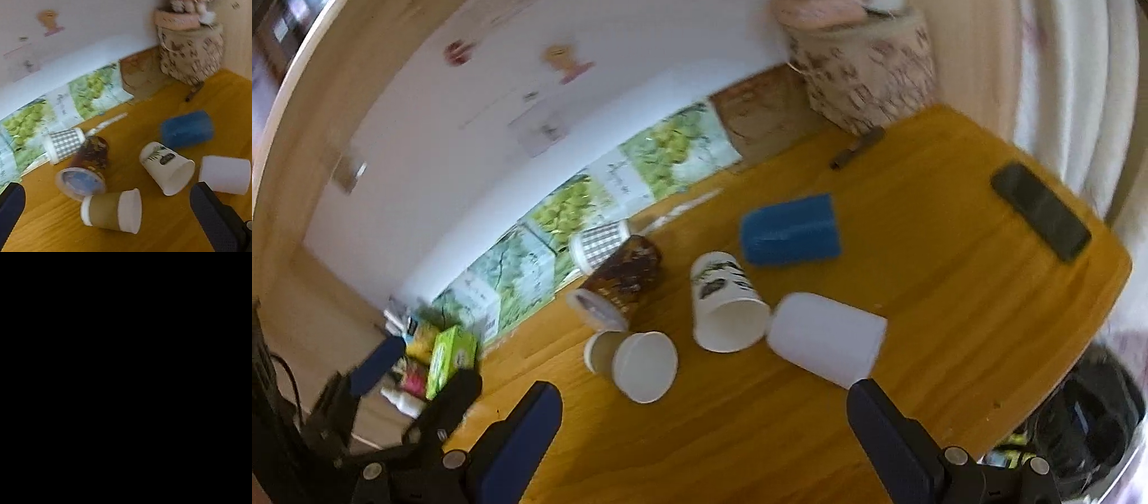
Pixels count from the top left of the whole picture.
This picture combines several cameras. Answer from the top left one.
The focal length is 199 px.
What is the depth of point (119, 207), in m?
0.267
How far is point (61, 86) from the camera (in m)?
0.477
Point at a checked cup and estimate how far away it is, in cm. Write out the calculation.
Position in the image: (63, 142)
Opposite edges: (45, 150), (85, 139)
Size in pixels = √((85 - 45)² + (150 - 139)²) = 41 px
True size ≈ 8.7 cm
Distance = focal length · true size / size in pixels = 199 · 8.7 / 41 = 42.2 cm
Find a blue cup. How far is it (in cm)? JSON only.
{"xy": [187, 129], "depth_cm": 36.6}
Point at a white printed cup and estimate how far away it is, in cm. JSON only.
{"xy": [165, 166], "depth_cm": 30.3}
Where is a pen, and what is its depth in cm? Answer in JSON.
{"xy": [194, 92], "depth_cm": 50.9}
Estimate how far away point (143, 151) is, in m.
0.355
